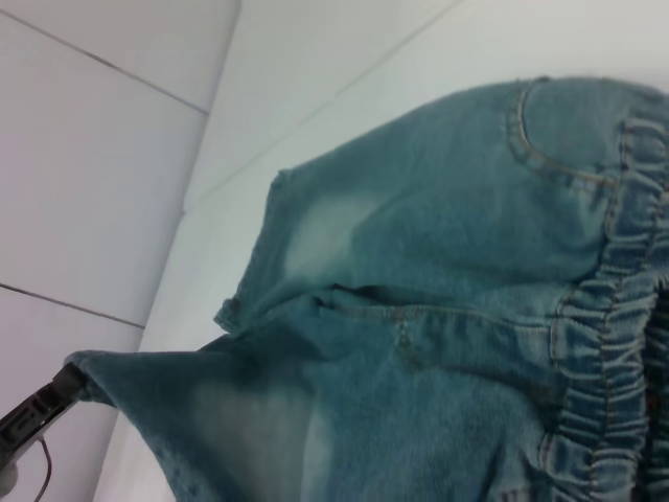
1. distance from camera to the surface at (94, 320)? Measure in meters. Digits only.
0.99
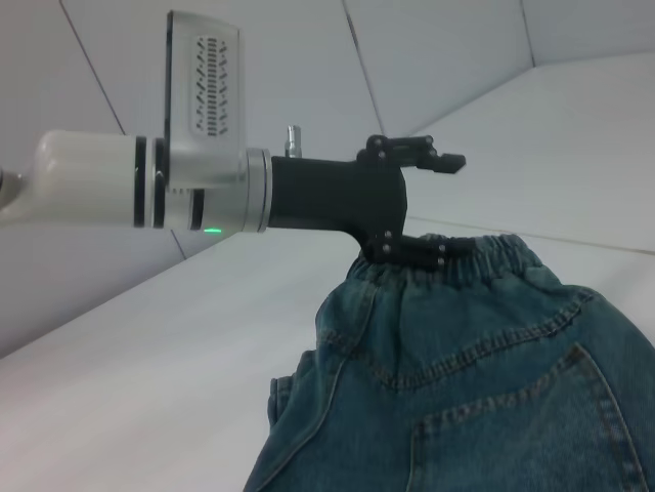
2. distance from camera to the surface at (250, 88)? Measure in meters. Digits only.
0.94
